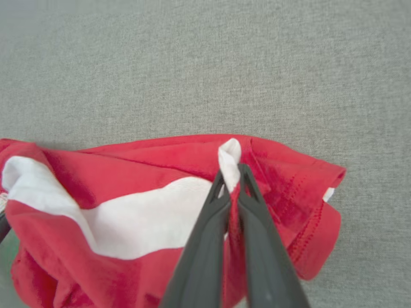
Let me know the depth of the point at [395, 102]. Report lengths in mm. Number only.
126
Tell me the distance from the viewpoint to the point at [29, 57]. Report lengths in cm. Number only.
27.2
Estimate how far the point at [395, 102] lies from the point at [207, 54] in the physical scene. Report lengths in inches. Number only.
5.6
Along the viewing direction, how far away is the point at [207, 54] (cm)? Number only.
17.8
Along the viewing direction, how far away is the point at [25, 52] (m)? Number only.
0.279
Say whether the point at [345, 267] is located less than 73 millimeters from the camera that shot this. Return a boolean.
false
